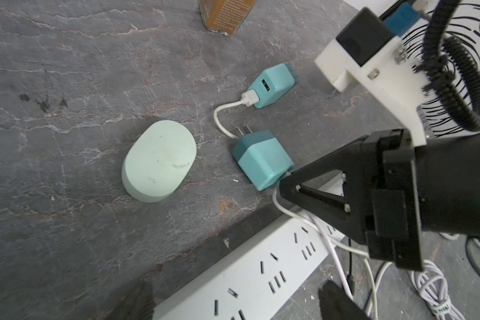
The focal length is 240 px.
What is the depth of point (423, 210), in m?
0.15
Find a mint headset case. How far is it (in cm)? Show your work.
Position in the image: (158, 166)
Opposite edges: (134, 143), (183, 179)
Apparent size = √((183 - 134)² + (179 - 143)²) = 61 px
Actual size ≈ 4.0 cm
Depth = focal length · actual size / apparent size = 240 · 4.0 / 61 = 15.7 cm
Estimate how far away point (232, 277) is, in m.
0.15
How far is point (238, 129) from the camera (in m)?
0.25
